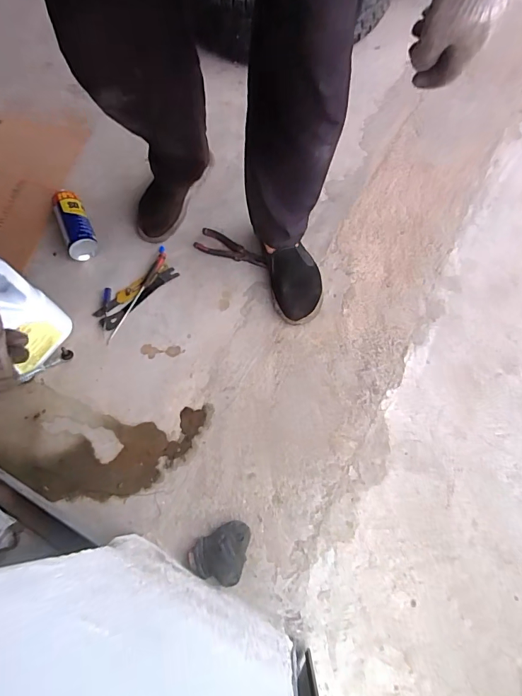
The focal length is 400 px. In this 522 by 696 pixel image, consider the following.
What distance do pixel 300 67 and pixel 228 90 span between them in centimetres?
70.7

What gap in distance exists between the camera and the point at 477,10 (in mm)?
411

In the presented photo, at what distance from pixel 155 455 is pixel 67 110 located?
1086 mm

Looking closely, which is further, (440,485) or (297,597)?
(440,485)

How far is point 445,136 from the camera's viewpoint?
99.5 centimetres

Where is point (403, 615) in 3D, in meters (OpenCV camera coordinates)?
(0.234, 0.440, 0.660)

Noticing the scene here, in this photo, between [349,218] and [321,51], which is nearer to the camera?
[321,51]

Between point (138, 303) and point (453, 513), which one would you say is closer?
point (453, 513)

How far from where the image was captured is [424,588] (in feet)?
2.215

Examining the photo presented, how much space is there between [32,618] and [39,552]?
0.118 meters

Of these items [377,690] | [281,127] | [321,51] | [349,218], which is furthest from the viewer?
[349,218]

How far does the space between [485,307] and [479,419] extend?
0.239 m

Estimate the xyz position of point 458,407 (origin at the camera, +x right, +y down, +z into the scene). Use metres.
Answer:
(0.382, 0.114, 0.776)

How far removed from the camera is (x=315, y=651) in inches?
24.70

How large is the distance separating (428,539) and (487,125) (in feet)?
3.232

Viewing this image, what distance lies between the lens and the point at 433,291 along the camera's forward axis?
0.837 m

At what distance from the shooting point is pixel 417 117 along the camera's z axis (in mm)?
1009

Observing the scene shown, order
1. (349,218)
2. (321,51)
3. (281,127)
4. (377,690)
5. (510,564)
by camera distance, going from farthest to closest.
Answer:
(349,218), (510,564), (377,690), (281,127), (321,51)

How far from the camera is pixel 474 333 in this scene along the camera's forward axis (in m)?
0.819

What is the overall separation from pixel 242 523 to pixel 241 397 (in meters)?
0.224

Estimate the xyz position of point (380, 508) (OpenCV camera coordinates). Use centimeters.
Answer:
(20.8, 28.1, 70.2)

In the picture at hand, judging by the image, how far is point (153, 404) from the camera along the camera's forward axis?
782 mm

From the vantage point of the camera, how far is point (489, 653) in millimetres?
666
